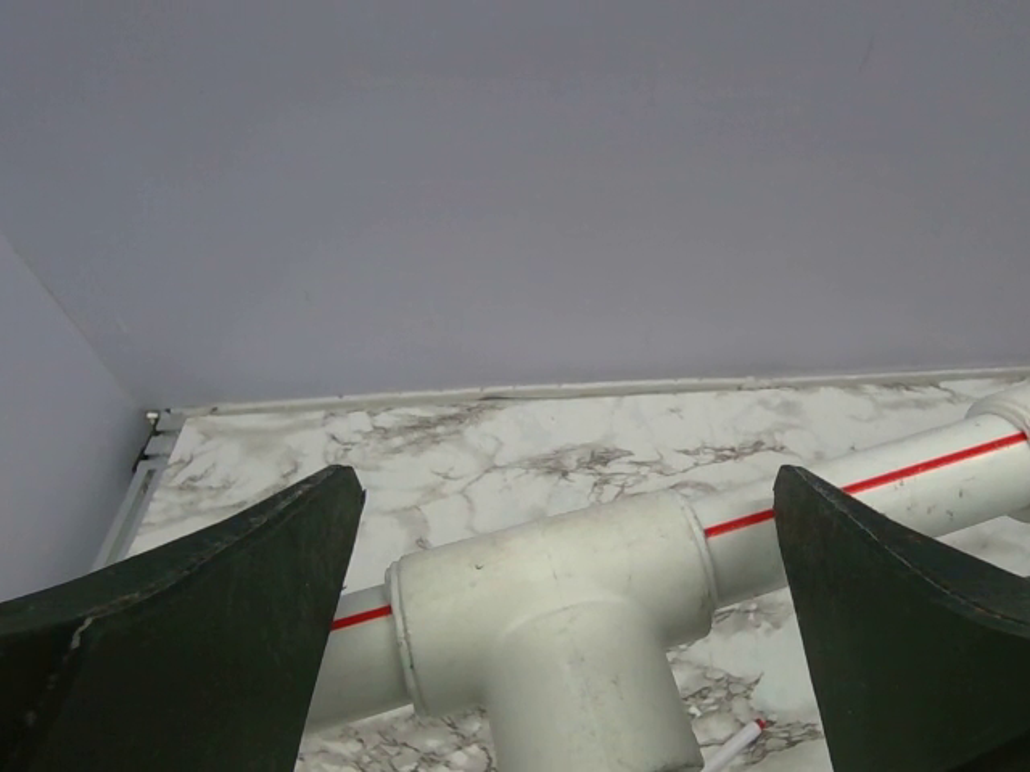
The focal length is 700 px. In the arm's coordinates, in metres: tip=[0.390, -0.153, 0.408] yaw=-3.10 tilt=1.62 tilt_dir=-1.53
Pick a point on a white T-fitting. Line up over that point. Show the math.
White T-fitting: pixel (554, 618)
Spot straight below the gripper: (565, 501)
Offset right in the image ≈ -0.001 m
Offset up in the image ≈ -0.028 m
Image right, in the arm's axes = (cos(yaw), sin(yaw)) = (cos(-3.10), sin(-3.10)) = (-0.999, -0.042)
Image up, in the arm's axes = (-sin(yaw), cos(yaw)) = (0.042, -0.999)
Move = offset right × image right + offset up × image up = -0.001 × (-0.999, -0.042) + (-0.028) × (0.042, -0.999) = (0.000, 0.028) m
Goal = tip + move = (0.390, -0.153) + (0.000, 0.028) = (0.390, -0.125) m
Length of the move = √(0.000² + 0.028²) = 0.028 m
Already lined up (within 0.02 m)? 0.028 ≥ 0.02, so no
